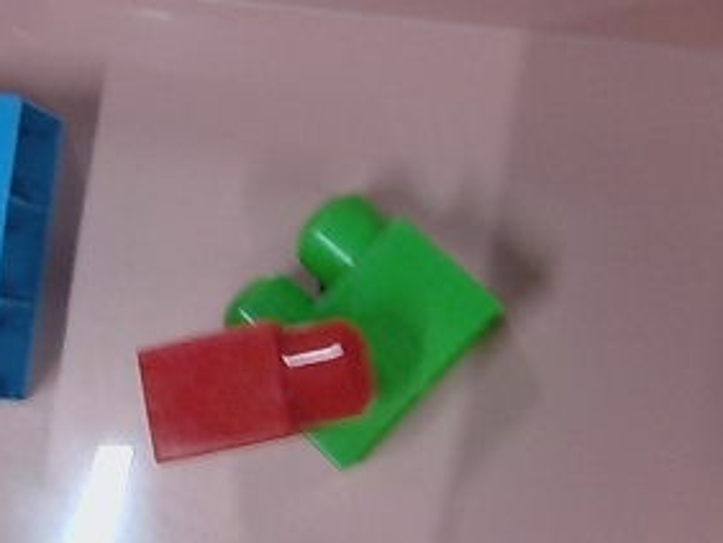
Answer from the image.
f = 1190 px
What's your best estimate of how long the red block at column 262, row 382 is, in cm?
5.9
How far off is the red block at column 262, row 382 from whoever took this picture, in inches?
12.2
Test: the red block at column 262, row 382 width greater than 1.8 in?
No.
